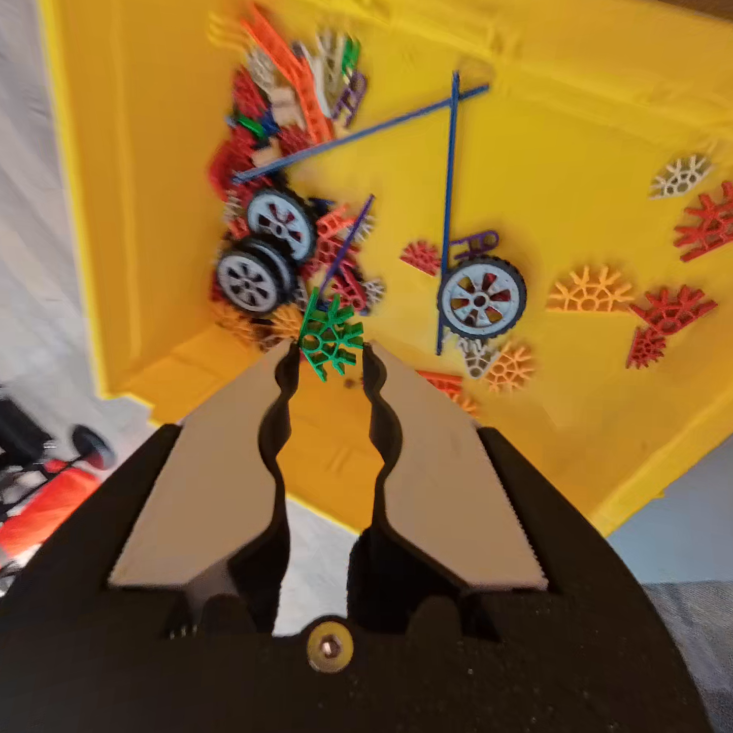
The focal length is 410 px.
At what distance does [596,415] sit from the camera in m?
0.246

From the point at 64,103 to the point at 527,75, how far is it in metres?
0.167

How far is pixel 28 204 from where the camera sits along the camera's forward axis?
3.921 feet

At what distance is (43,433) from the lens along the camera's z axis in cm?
183.3

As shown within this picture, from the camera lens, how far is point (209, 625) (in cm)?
5.5

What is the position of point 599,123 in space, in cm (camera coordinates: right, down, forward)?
(9.7, -10.1, 18.5)

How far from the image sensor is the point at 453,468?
85mm

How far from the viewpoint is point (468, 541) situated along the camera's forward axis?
7.0 centimetres

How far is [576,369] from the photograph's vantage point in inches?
9.34

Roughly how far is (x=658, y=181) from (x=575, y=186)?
1.23 inches

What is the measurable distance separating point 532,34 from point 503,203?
0.093 m

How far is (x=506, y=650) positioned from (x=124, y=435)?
1.906m

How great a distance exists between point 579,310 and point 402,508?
0.181m

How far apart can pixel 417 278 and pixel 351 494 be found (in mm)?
129

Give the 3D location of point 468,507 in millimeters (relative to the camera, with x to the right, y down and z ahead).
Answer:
(19, 27, 76)

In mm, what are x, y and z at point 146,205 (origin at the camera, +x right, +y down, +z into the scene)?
(-109, -79, 200)

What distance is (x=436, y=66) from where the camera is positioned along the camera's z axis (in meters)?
0.193

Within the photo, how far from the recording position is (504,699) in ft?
0.153
